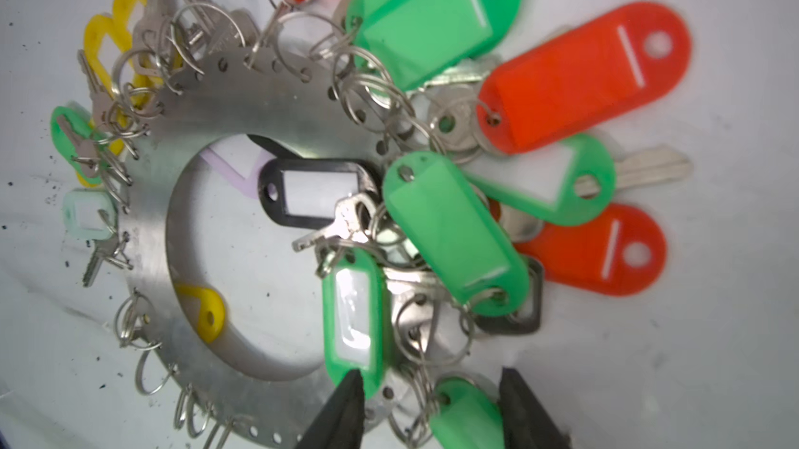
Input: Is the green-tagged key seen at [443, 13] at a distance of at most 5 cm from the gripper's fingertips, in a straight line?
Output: no
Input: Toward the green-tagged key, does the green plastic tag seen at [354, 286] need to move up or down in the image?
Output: up
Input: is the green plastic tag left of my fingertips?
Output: yes
